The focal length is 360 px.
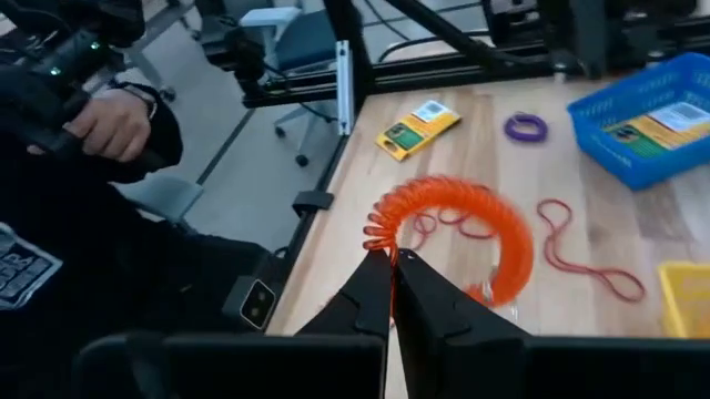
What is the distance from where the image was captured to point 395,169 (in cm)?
50.9

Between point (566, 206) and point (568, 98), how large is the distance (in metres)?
0.195

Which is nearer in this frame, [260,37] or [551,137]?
[551,137]

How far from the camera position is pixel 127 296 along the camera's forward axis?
0.710m

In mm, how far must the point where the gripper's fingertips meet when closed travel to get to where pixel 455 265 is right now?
295

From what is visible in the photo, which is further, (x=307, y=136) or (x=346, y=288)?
(x=307, y=136)

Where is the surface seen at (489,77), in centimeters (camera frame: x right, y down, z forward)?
(21.3, -19.8, 56.7)

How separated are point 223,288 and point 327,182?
38.1 centimetres

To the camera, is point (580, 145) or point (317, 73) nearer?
point (580, 145)

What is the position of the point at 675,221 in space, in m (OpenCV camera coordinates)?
(0.307, 0.019, 0.341)

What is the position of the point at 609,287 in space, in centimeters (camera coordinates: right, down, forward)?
(23.0, 7.8, 32.2)

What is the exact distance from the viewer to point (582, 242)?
0.356 meters

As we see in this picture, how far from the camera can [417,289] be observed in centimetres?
7.5

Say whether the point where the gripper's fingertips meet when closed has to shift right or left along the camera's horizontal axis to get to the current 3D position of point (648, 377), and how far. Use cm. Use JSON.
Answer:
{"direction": "right", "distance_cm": 1.8}

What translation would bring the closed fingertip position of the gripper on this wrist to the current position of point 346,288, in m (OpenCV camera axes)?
(-0.012, 0.000, -0.034)

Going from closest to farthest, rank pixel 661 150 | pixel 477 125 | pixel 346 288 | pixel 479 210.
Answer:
pixel 346 288 < pixel 479 210 < pixel 661 150 < pixel 477 125

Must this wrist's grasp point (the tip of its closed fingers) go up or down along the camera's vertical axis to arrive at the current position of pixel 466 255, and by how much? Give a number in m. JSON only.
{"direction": "down", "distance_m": 0.040}

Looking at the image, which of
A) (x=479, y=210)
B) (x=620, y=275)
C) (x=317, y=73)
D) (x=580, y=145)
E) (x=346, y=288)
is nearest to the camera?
(x=346, y=288)

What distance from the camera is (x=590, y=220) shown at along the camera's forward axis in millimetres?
369

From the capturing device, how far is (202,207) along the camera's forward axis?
1992 millimetres

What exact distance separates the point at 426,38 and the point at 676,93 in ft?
1.339

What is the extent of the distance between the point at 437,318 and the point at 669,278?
0.306 metres

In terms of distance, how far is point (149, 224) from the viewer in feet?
2.608

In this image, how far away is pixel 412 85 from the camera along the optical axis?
621 millimetres

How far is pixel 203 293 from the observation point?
74.3 centimetres

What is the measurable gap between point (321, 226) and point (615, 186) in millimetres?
344

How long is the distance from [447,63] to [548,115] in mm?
203
